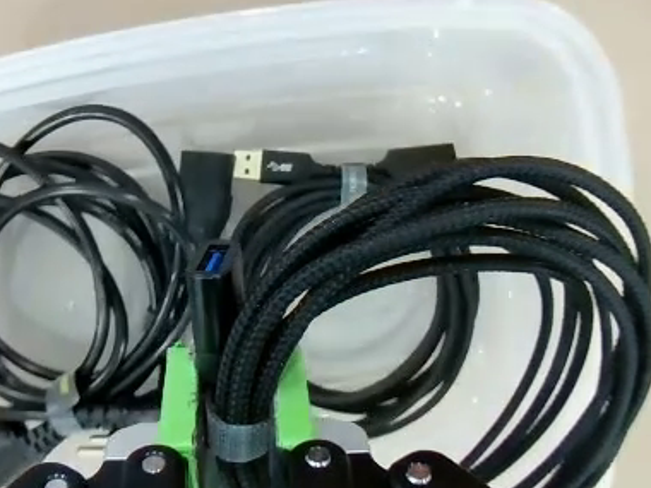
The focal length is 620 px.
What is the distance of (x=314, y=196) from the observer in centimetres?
26.1

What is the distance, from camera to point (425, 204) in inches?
5.21

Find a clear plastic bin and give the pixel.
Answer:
(514,45)

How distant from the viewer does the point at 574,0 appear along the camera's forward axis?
0.29 meters

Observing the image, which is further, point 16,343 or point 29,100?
point 16,343

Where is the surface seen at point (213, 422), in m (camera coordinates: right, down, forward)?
(-0.024, 0.040, 0.133)

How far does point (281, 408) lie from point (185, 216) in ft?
0.48

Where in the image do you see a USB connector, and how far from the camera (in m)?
[249,166], 0.264 m

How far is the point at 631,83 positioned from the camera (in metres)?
0.30

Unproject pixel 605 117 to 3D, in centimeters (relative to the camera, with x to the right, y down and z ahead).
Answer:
(9.2, -4.0, 18.5)

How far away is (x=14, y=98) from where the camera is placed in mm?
177

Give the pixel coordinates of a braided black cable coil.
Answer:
(463, 321)

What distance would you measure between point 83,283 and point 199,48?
15.3 centimetres

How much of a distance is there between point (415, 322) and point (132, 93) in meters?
0.17

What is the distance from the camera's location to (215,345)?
134mm

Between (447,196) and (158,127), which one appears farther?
(158,127)

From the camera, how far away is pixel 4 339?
28.3cm

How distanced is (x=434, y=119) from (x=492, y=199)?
155 millimetres

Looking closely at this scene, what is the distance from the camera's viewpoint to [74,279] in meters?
0.28

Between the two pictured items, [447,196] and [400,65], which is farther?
[400,65]
